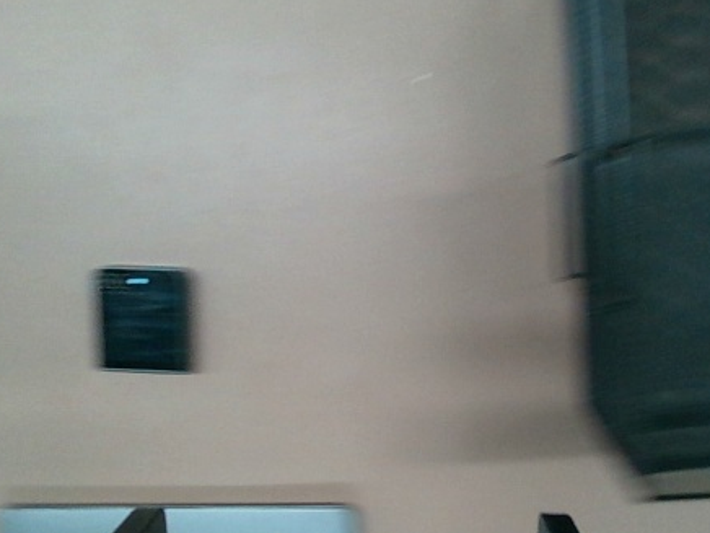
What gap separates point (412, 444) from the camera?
0.498 m

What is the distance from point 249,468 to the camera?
0.517m

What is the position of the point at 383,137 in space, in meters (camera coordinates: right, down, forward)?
(0.022, -0.096, 0.476)

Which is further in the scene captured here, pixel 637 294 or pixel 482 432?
pixel 482 432

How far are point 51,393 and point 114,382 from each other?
0.056 m

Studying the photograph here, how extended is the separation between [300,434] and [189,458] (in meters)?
0.096

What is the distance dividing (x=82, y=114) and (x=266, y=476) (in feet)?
1.046

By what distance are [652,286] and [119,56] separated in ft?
1.425

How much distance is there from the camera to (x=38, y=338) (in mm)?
527

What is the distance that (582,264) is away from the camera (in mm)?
421

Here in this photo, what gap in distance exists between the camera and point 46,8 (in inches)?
19.57

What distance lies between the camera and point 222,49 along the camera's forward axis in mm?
484

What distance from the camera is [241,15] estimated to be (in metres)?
0.480

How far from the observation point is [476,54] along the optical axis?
46.2 centimetres

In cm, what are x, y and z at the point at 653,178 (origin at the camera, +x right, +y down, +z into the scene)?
(21.7, -6.4, 44.6)

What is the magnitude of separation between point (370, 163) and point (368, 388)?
6.89 inches

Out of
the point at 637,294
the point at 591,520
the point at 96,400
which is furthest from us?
the point at 96,400

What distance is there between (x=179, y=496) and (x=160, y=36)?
1.198 feet

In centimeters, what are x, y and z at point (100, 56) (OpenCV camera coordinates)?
(-19.1, -15.8, 49.6)

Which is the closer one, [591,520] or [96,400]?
[591,520]

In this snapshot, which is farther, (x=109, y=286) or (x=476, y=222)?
(x=109, y=286)

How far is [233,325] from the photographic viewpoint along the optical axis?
506 mm

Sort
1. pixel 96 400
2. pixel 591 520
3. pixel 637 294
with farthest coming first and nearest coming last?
pixel 96 400 > pixel 591 520 > pixel 637 294
